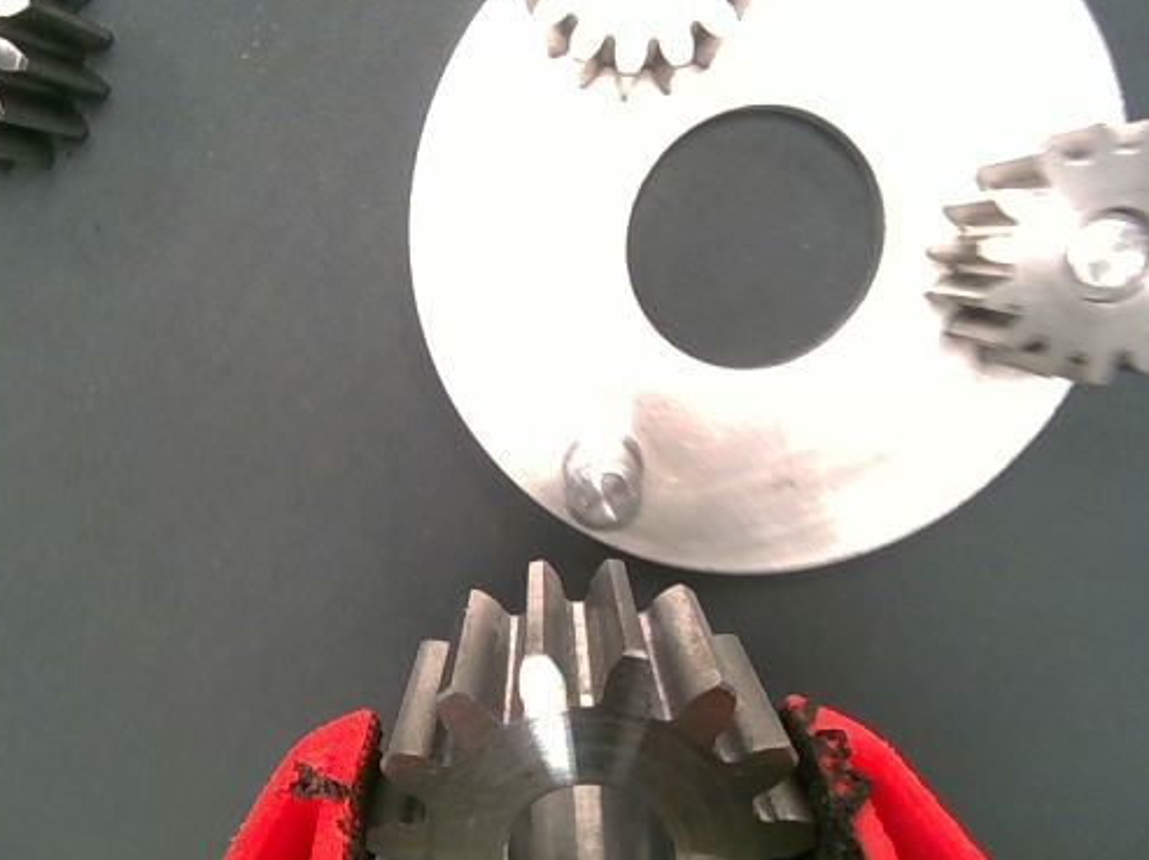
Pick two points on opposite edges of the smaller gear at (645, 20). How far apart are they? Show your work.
Actual span ~ 3.3 cm
Edge pixels: (539, 20), (737, 20)
Span in the image = 737 - 539 = 198 px
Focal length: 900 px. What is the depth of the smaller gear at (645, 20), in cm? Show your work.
Depth = focal length * actual span / span in the image = 900 * 3.3 / 198 = 15.0 cm
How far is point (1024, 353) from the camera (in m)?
0.155
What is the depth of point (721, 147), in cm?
17.6
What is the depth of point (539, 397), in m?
0.188
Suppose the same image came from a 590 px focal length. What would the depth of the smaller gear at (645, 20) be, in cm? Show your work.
Depth = focal length * actual span / span in the image = 590 * 3.3 / 198 = 9.8 cm
